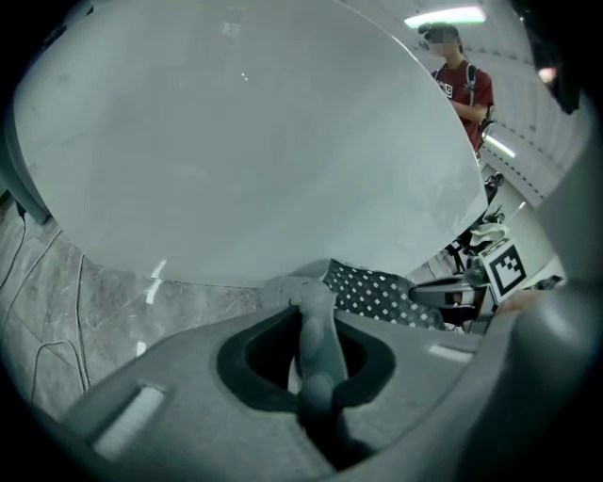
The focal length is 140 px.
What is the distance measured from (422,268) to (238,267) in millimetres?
1165

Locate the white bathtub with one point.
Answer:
(246,142)

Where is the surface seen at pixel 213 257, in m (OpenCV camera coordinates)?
(-0.188, 0.038, 0.277)

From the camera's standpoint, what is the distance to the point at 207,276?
32.4 cm

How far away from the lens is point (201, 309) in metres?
0.305

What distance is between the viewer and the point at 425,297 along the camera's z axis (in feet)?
0.556

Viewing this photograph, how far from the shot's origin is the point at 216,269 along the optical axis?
310 mm

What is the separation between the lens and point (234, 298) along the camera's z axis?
35.8cm

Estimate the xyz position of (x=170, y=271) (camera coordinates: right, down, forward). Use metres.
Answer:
(-0.334, 0.081, 0.285)

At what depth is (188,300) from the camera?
30.3 cm

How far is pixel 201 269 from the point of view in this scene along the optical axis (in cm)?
30.1

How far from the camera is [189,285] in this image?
12.79 inches
